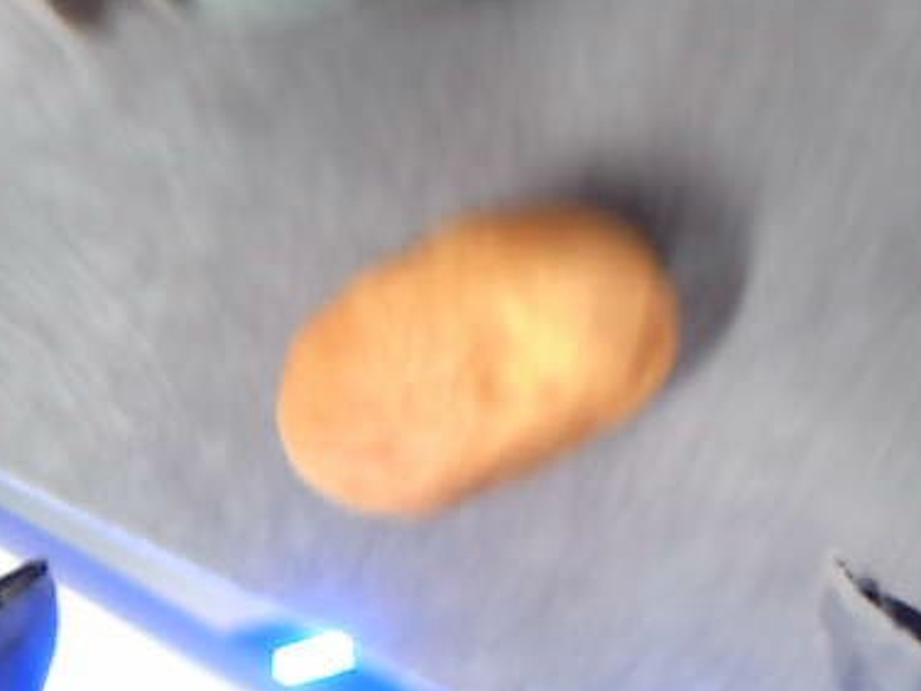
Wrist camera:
1. Do you need to move left to be aligned with the orange-brown potato?
no
